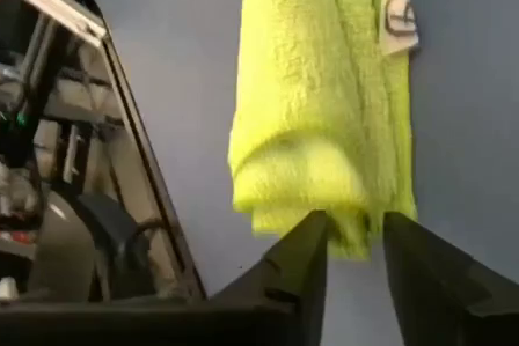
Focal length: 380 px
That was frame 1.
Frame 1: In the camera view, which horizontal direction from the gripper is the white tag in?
Right.

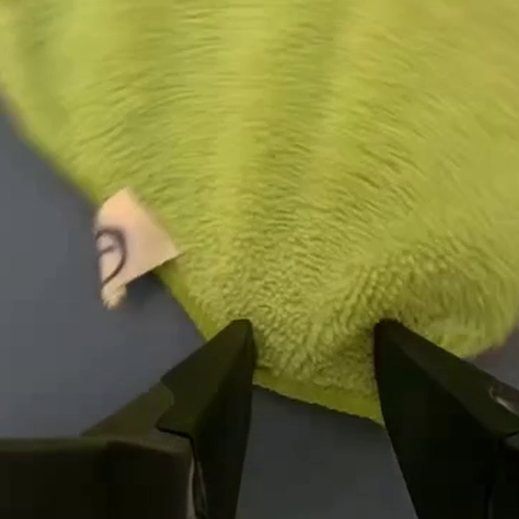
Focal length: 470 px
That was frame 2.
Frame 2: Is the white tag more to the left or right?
Left.

